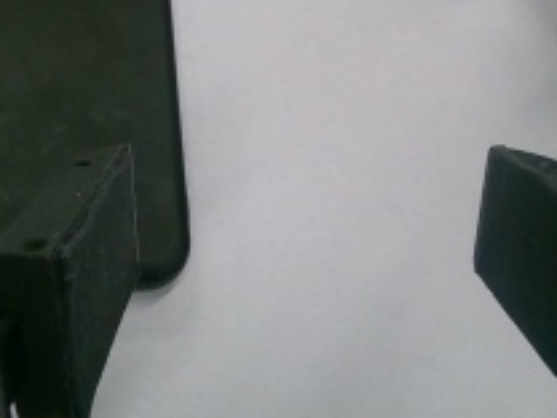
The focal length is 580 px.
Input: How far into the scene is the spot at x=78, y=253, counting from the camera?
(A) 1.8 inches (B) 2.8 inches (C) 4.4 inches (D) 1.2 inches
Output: (B) 2.8 inches
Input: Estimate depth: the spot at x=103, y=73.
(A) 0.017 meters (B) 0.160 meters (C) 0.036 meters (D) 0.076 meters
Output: (B) 0.160 meters
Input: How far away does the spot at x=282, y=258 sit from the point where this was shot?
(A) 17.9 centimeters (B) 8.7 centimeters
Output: (A) 17.9 centimeters
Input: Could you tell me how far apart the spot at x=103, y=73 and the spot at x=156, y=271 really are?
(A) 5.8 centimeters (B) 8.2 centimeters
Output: (A) 5.8 centimeters
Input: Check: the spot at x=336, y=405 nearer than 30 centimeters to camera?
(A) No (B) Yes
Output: (B) Yes
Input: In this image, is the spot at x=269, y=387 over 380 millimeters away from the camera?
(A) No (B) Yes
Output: (A) No
